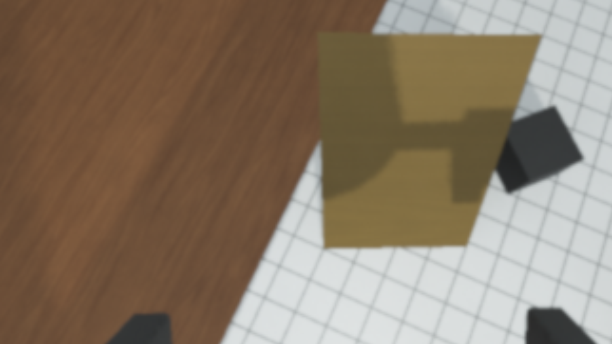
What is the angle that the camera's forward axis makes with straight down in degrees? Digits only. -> 16
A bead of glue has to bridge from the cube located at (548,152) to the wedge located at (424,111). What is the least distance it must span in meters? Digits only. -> 0.013
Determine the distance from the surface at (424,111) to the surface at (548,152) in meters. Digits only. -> 0.086
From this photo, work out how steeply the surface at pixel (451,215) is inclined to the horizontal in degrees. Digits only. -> 62
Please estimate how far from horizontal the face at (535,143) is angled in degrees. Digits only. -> 0
